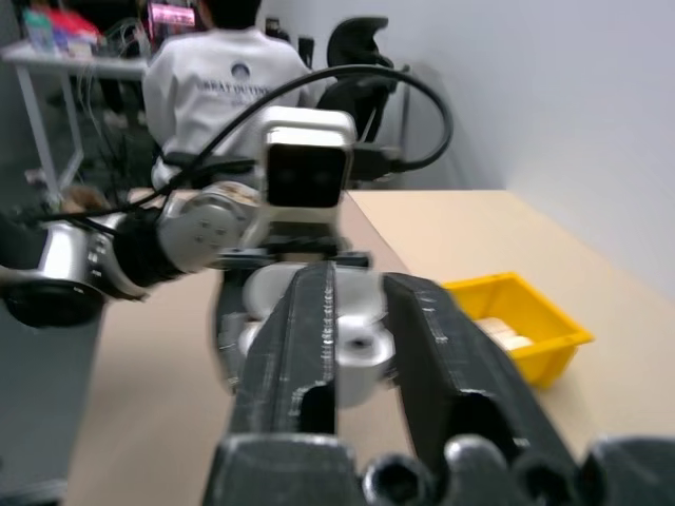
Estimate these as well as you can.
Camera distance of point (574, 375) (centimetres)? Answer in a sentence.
The distance between the lens and point (574, 375) is 45.4 centimetres.
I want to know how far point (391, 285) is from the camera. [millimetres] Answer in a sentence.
From the viewpoint of this photo, point (391, 285) is 92 millimetres away.
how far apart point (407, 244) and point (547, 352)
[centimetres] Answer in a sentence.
The Euclidean distance from point (407, 244) to point (547, 352) measures 31.6 centimetres.
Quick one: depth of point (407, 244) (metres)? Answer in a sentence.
In this image, the depth of point (407, 244) is roughly 0.681 metres.
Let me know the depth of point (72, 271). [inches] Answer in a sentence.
Seen from the camera, point (72, 271) lies at a depth of 12.6 inches.
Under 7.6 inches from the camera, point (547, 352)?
no
